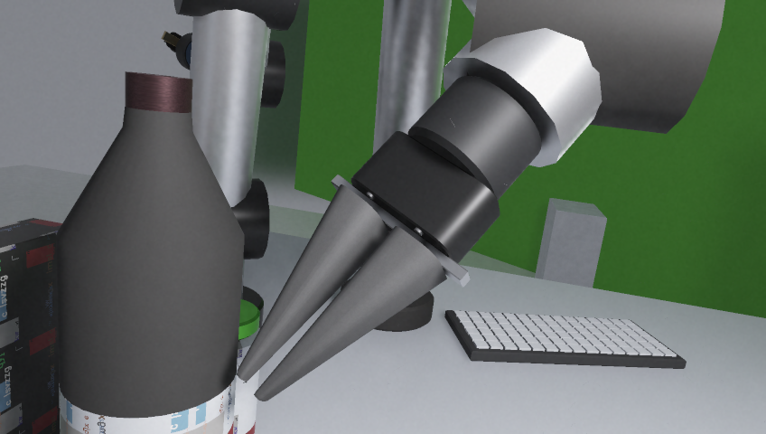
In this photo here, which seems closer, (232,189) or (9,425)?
(9,425)

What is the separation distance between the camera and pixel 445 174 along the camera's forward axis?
27.0 cm

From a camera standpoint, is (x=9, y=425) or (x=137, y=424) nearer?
(x=137, y=424)

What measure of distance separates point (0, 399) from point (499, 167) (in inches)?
14.91

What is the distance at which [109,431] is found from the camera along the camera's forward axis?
0.26 m

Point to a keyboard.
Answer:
[558,340]

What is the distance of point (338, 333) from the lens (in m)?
0.26

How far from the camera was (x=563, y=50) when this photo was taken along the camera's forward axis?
0.867ft

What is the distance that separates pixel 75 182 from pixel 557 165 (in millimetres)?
4419

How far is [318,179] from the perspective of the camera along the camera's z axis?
5.84 m

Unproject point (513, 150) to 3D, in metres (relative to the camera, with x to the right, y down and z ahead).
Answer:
(0.065, -0.033, 0.270)

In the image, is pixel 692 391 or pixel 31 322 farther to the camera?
pixel 692 391

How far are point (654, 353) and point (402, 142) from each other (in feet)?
2.00

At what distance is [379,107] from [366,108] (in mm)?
4644

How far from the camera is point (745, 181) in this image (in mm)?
3096

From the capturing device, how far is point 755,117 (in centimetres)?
303.9

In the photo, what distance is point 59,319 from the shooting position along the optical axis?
0.850ft

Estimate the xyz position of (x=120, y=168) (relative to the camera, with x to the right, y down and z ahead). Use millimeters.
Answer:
(-119, -22, 247)
